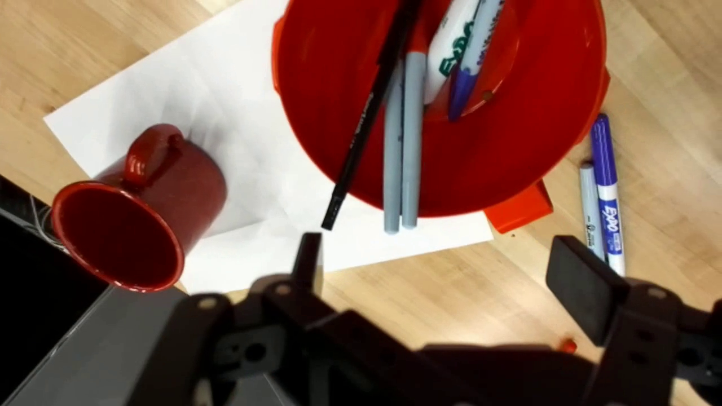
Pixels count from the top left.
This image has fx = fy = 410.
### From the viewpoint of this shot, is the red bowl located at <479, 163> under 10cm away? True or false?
False

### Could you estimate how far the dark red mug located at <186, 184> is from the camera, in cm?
28.4

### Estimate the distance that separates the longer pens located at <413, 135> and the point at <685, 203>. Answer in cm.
19.7

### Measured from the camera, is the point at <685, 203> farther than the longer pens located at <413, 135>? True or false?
True

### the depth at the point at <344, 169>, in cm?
20.4

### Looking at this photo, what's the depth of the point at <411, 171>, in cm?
20.8

